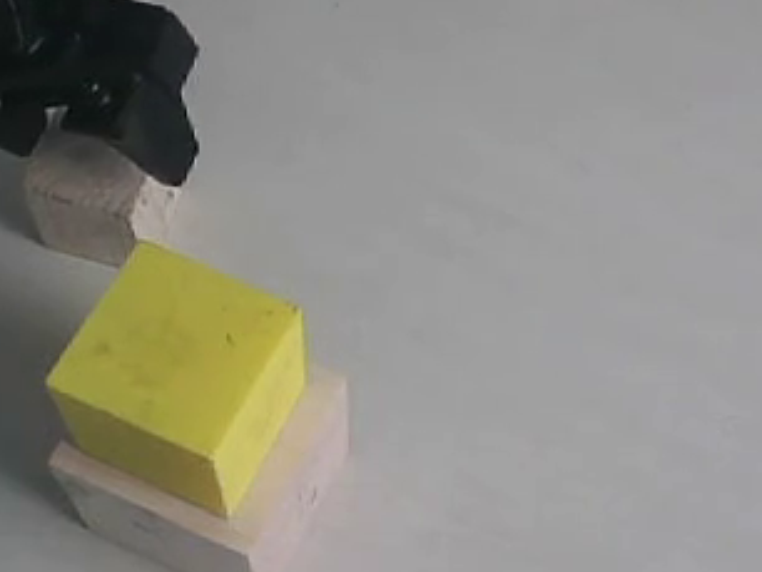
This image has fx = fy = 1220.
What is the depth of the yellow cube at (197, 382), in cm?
42.6
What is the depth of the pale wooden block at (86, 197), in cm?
54.6
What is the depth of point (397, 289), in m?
0.574
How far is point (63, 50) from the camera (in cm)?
46.3
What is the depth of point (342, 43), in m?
0.635
